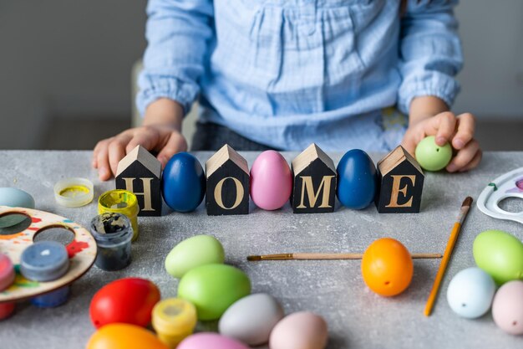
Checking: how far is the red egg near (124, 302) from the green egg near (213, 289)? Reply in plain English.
roughly 7.2 centimeters

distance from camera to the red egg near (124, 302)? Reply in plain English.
It's 78.4 centimeters away.

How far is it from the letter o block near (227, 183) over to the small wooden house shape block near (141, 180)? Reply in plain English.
Straight line: 8.1 centimeters.

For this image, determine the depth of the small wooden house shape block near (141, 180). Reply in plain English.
92.1 centimeters or so.

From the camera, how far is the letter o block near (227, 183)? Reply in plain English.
Roughly 92.8 centimeters.

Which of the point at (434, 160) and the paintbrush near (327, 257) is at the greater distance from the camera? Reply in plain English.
My answer is the point at (434, 160).

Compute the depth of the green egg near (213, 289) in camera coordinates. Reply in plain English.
Approximately 80.1 centimeters.

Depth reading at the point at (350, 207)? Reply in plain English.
Around 95.1 centimeters.

